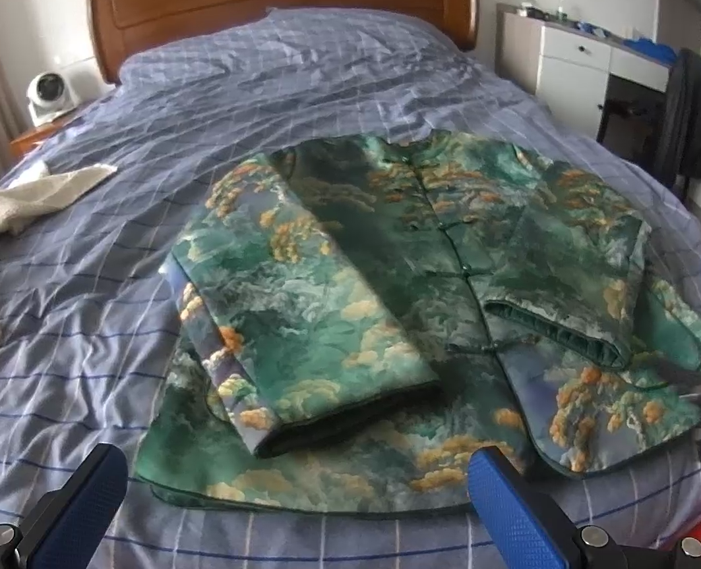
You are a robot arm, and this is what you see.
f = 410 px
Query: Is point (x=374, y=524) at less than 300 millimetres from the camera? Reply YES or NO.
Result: YES.
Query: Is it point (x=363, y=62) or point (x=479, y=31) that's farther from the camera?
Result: Point (x=479, y=31).
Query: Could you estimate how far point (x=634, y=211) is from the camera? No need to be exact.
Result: 436 millimetres.
